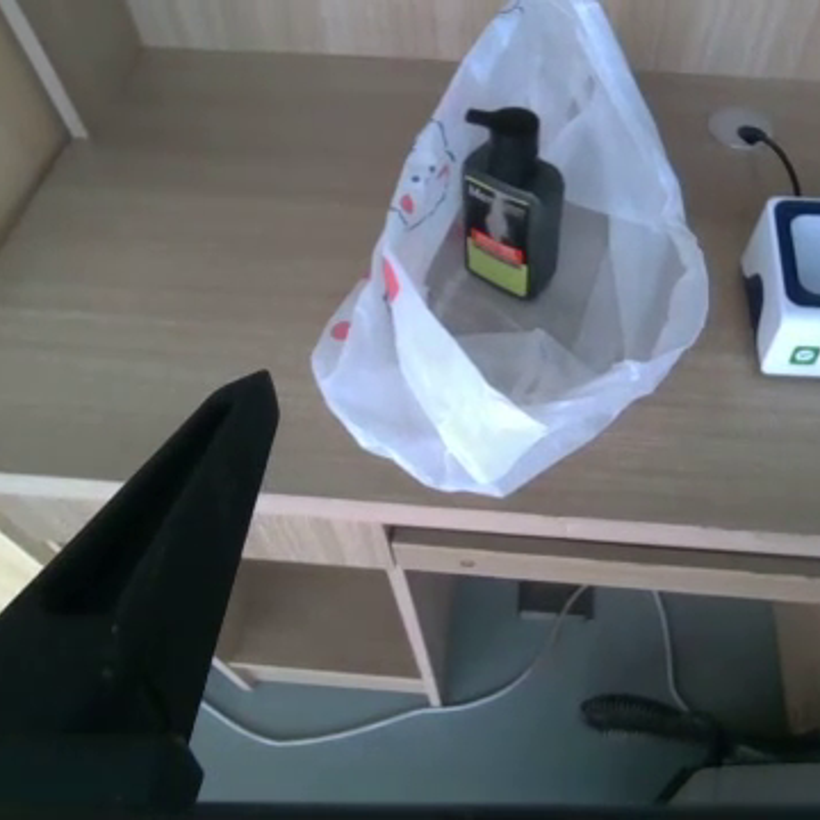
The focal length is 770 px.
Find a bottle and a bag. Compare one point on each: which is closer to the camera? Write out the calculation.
Bottle: at (511, 181), depth ≈ 47.0 cm
Bag: at (477, 379), depth ≈ 39.6 cm
Depths: 39.6 < 47.0
Closer: bag
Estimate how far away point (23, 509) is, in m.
0.537
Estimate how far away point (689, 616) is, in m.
1.135
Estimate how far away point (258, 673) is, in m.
1.026
